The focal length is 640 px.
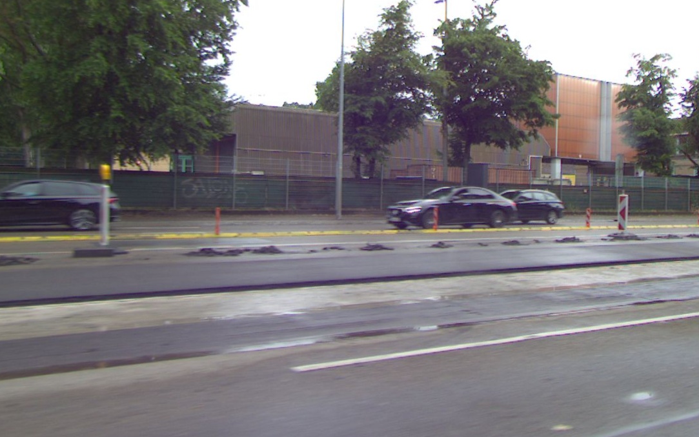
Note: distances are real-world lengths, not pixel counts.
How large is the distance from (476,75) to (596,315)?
2656 centimetres

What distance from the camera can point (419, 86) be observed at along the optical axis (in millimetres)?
30179

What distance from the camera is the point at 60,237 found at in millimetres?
13953

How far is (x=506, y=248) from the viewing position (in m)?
13.1

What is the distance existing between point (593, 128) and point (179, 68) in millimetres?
54827

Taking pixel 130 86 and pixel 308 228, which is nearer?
pixel 308 228

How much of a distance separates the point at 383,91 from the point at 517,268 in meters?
19.1

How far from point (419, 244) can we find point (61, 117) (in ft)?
57.1

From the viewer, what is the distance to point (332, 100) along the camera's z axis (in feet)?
103

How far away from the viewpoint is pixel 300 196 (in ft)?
95.3

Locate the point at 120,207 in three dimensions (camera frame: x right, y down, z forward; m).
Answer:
(-6.73, -0.31, 18.77)

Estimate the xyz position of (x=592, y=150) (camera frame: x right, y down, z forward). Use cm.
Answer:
(2630, -703, 6796)

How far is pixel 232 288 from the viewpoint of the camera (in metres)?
8.56

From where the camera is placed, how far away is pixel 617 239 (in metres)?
15.7

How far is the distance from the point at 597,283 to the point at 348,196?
21067 millimetres

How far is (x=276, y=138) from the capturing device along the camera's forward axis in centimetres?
4985

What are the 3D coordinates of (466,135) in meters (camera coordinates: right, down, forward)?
(6.30, -4.32, 34.03)

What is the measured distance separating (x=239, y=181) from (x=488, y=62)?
1407 centimetres

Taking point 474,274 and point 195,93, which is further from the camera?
point 195,93

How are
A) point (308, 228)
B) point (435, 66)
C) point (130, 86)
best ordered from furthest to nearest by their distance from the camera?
point (435, 66), point (130, 86), point (308, 228)

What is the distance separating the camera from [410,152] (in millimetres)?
56317

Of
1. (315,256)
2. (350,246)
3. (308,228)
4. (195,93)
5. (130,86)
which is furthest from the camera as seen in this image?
(195,93)

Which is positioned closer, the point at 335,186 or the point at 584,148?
the point at 335,186
